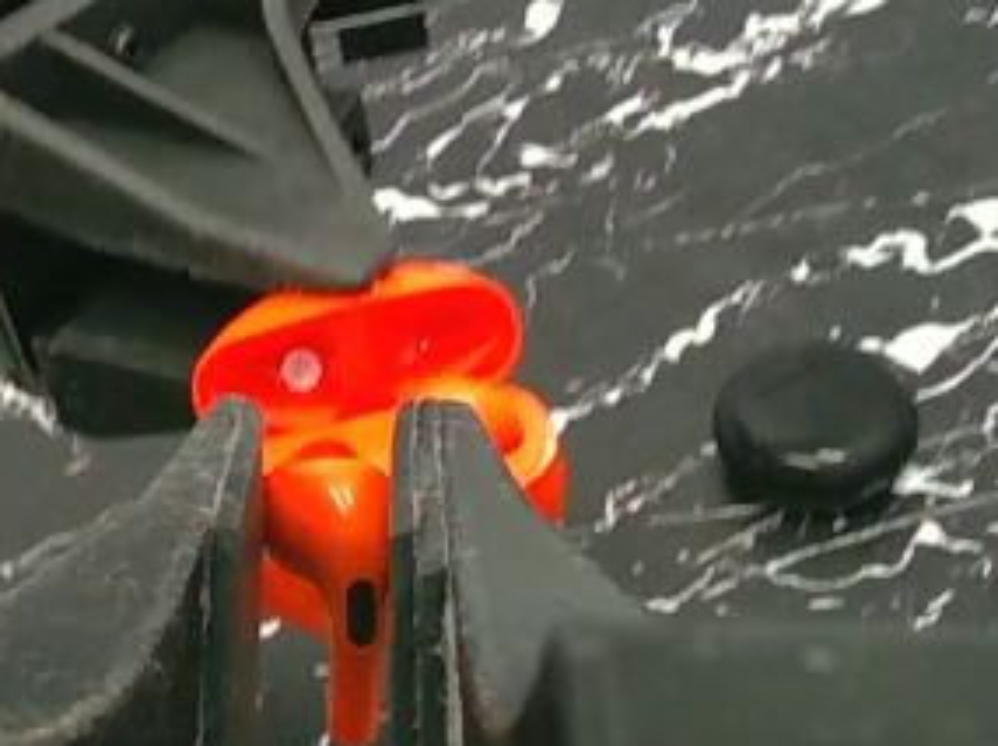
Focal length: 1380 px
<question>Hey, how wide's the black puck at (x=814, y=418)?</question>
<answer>Close to 4.7 cm.</answer>
